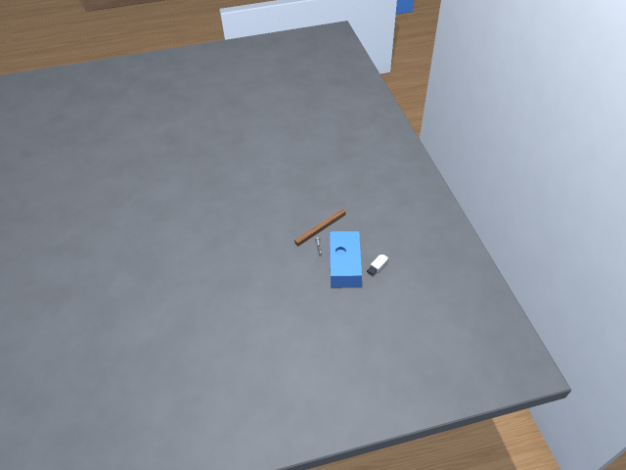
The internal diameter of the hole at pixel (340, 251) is 1.8 centimeters.
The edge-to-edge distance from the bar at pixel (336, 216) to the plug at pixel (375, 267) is 11.1 centimeters.
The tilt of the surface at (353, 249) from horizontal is 0°.
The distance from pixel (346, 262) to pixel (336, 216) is 12.1 centimeters.
